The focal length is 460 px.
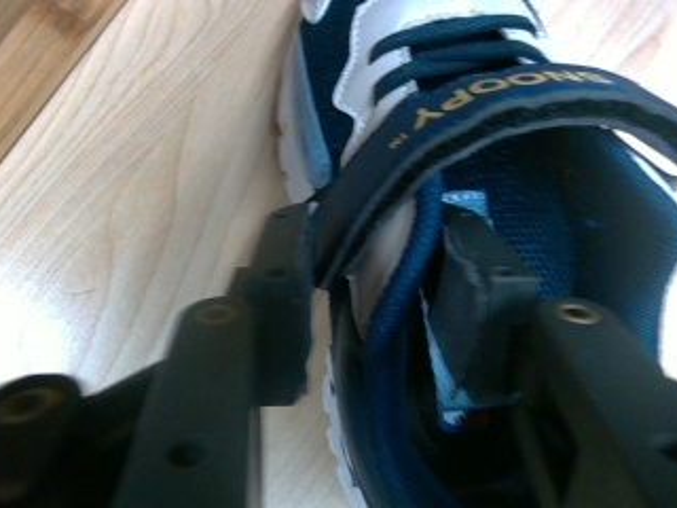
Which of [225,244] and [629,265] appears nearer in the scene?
[629,265]

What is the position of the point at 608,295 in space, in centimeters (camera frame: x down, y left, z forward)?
(0.9, -6.1, 10.3)

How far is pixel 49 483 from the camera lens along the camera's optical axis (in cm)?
5.3

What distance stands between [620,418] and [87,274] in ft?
0.574

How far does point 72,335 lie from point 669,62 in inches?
10.21

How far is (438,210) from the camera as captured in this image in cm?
9.6

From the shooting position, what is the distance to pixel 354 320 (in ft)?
0.329

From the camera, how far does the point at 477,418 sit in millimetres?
93

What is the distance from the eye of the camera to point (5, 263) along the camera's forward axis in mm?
172

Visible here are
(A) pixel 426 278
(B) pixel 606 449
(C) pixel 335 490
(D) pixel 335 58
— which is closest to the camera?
(B) pixel 606 449

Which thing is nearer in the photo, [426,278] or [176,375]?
[176,375]

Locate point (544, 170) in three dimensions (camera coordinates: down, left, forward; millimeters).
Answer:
(-21, -52, 114)

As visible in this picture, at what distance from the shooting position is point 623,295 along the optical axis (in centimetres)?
10.1

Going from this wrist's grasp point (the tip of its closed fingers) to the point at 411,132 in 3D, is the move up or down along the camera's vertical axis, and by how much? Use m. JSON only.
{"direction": "up", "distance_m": 0.019}

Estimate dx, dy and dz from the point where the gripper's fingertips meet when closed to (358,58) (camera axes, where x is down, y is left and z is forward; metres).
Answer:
(-0.047, 0.000, 0.013)

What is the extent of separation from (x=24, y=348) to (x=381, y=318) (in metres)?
0.150

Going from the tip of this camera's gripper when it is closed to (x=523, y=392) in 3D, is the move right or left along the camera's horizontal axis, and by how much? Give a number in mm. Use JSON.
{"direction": "right", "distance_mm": 26}

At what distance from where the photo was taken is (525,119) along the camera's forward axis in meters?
0.084

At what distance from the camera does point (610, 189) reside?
103mm

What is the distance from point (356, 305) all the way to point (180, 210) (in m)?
0.103

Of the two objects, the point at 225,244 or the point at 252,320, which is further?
the point at 225,244

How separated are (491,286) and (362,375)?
3.3 cm

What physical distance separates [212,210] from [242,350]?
11.7 cm

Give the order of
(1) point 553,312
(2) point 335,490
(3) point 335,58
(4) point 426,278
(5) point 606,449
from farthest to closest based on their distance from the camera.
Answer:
(2) point 335,490 > (3) point 335,58 > (4) point 426,278 > (1) point 553,312 > (5) point 606,449

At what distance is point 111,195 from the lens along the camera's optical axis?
0.574 feet

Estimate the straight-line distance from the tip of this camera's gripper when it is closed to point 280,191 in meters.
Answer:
0.077

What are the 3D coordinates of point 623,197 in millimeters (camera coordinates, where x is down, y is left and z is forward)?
(-12, -63, 101)
